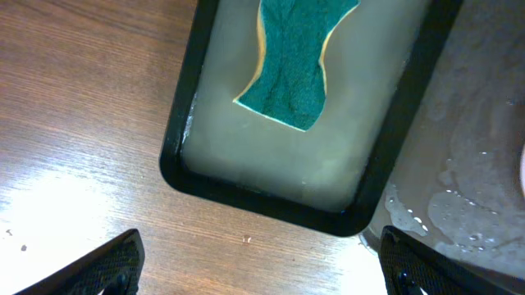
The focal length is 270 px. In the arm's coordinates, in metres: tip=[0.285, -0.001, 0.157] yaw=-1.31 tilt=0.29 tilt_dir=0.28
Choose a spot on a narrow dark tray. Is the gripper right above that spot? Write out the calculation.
Narrow dark tray: pixel (343, 224)
Where the gripper would land: (263, 155)
Error right in the picture ≈ 0.075 m
Error up in the picture ≈ -0.061 m
Picture right, in the arm's axes = (cos(yaw), sin(yaw)) = (cos(-1.31), sin(-1.31)) = (0.258, -0.966)
Picture up, in the arm's axes = (-sin(yaw), cos(yaw)) = (0.966, 0.258)
Move = error right · picture right + error up · picture up = 0.075 · (0.258, -0.966) + (-0.061) · (0.966, 0.258) = (-0.040, -0.088) m
Goal = tip + move = (0.285, -0.001) + (-0.040, -0.088) = (0.245, -0.089) m
Distance to move = √((-0.040)² + (-0.088)²) = 0.097 m
Lined up (within 0.02 m)? 0.097 ≥ 0.02, so no
